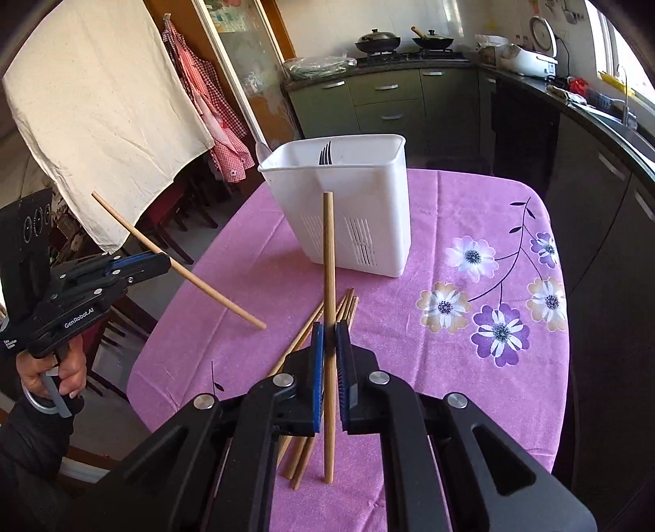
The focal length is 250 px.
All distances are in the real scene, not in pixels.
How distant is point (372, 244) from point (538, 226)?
274 mm

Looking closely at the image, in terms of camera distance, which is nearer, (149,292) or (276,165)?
(276,165)

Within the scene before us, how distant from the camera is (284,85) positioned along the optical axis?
4.496 feet

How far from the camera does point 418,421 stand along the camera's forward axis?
5.8cm

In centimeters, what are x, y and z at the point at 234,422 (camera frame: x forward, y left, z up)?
(6.4, 2.8, -4.7)

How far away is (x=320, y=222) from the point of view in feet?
0.88

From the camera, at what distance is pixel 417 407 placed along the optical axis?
0.209 feet

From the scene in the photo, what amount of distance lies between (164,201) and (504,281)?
1.91 metres

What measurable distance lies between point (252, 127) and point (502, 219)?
45.55 inches

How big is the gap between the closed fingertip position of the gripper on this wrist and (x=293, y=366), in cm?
4.2

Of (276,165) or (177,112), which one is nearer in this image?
(276,165)

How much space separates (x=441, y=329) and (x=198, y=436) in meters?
0.25

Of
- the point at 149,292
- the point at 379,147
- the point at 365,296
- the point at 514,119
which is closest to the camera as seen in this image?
the point at 379,147

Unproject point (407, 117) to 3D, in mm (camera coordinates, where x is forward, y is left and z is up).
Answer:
(1406, -554, 1022)

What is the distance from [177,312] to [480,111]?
190.4cm

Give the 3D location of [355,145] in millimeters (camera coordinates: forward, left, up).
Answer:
(234, -31, 127)

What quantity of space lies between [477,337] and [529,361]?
0.226ft

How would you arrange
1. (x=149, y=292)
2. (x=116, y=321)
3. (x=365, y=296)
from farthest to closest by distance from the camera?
1. (x=149, y=292)
2. (x=116, y=321)
3. (x=365, y=296)

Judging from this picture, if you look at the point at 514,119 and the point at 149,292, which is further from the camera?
the point at 149,292

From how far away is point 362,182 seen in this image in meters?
0.20

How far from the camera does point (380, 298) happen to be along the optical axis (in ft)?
0.95

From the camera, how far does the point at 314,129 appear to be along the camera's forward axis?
159.9 centimetres

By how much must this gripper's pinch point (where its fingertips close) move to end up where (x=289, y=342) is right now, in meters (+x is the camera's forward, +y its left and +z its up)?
(0.158, 0.044, -0.049)

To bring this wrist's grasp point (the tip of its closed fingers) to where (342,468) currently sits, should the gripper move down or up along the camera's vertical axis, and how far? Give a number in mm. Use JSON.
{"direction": "down", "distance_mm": 149}

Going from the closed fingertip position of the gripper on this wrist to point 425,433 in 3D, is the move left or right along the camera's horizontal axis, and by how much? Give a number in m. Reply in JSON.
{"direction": "right", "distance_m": 0.026}

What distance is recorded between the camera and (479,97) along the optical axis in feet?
3.69

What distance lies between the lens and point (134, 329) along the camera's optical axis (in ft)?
4.30
